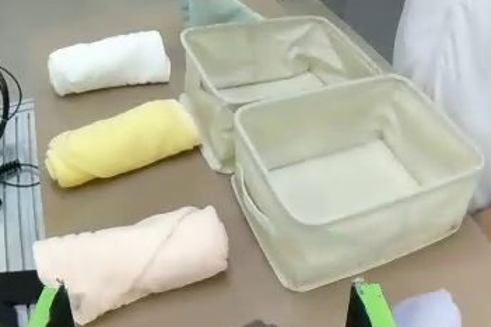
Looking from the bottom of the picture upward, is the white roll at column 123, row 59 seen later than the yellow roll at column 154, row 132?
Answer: Yes.
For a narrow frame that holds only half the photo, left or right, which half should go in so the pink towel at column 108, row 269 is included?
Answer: Left.
